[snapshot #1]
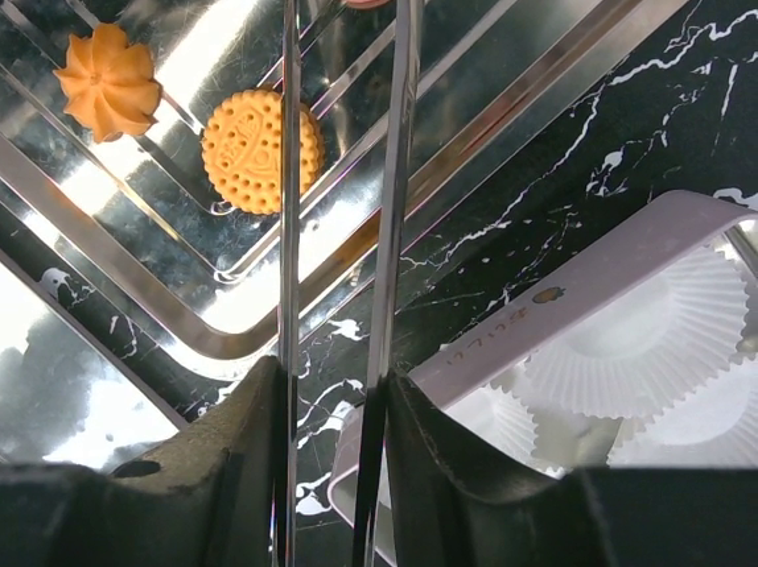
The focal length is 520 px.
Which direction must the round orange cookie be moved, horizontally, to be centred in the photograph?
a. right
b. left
a. right
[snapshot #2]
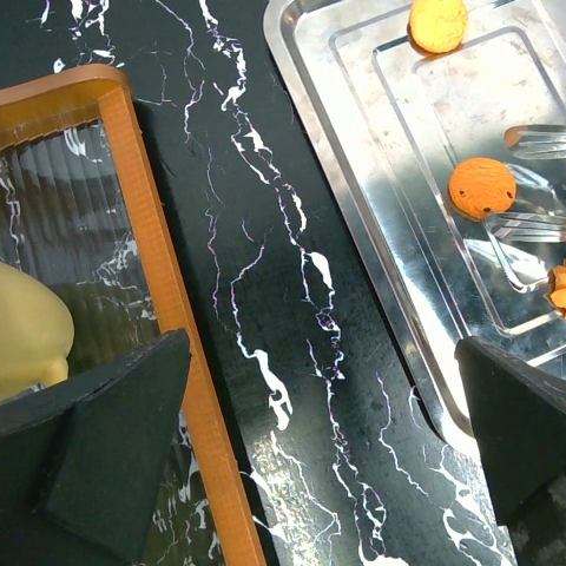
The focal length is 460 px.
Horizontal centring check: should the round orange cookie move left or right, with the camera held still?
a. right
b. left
b. left
